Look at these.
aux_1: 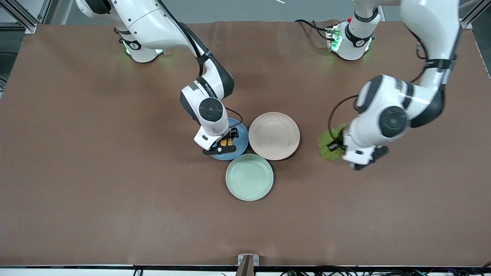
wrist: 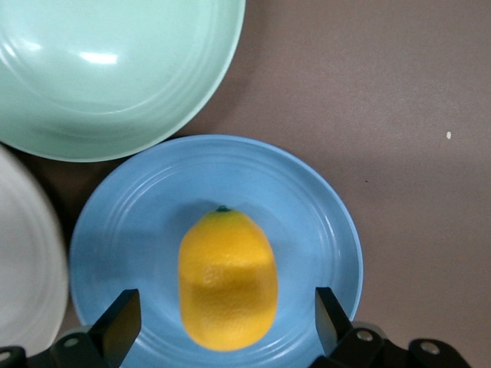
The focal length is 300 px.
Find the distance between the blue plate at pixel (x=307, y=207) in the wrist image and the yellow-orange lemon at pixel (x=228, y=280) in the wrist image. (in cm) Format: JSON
{"answer_cm": 7.6}

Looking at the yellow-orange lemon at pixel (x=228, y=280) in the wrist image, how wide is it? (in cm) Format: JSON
{"answer_cm": 5.7}

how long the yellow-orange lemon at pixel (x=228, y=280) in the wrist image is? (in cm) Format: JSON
{"answer_cm": 8.0}

